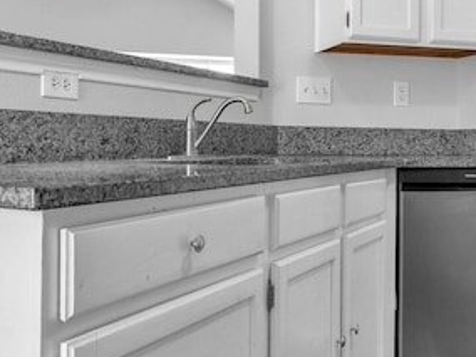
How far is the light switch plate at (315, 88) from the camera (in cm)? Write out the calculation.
Edge pixels: (294, 90), (331, 90)
Actual span: about 15.9 cm
Span in pixels = 331 - 294 = 37 px
Focal length: about 610 px
Distance from the camera = focal length * actual span / span in pixels = 610 * 15.9 / 37 = 262.1 cm
